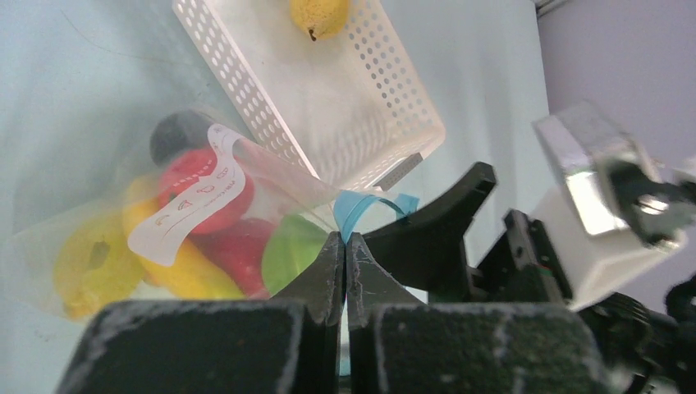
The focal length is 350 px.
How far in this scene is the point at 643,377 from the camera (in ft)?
0.54

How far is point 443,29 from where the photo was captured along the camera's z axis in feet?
2.06

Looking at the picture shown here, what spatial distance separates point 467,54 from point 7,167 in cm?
66.8

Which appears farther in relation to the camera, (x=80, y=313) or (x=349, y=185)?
(x=349, y=185)

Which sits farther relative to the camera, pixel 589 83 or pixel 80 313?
pixel 589 83

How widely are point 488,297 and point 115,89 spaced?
1.180 feet

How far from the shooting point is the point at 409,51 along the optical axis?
56.7cm

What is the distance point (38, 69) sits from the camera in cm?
29.7

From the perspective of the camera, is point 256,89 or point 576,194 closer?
point 576,194

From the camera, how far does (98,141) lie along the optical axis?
31.3 cm

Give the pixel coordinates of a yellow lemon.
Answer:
[320,11]

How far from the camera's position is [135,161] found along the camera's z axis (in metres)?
0.33

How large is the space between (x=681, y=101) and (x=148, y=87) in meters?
0.91

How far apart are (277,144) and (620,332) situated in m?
0.30

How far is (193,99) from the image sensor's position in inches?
14.40

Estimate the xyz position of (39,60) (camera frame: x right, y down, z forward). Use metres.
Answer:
(-0.265, -0.117, 0.299)

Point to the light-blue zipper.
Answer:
[360, 206]

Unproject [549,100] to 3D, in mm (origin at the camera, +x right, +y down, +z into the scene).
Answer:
(505, -246, 890)

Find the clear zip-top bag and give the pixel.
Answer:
[123, 245]

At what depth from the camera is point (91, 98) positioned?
315 mm
